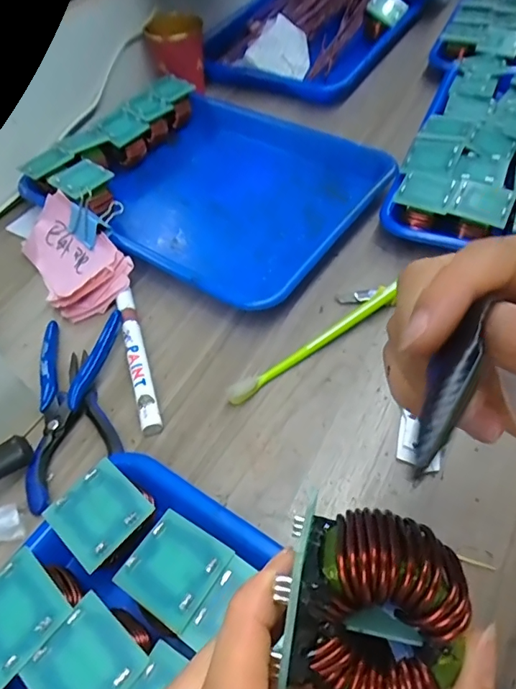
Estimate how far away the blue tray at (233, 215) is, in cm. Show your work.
Edges: (117, 166), (319, 263)
Real size parallel to the image plane ≈ 23.2 cm
Size in pixels = √((319 - 117)² + (263 - 166)²) = 224 px
Focal length ≈ 480 px
Depth = focal length × real size / size in pixels = 480 × 23.2 / 224 = 49.7 cm
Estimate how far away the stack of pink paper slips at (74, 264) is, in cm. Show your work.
Edges: (43, 206), (128, 286)
Real size parallel to the image plane ≈ 10.5 cm
Size in pixels = √((128 - 43)² + (286 - 206)²) = 117 px
Depth = focal length × real size / size in pixels = 480 × 10.5 / 117 = 43.1 cm
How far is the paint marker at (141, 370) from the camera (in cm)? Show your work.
Edges: (121, 291), (153, 434)
Real size parallel to the image plane ≈ 11.6 cm
Size in pixels = √((153 - 121)² + (434 - 291)²) = 147 px
Depth = focal length × real size / size in pixels = 480 × 11.6 / 147 = 37.9 cm
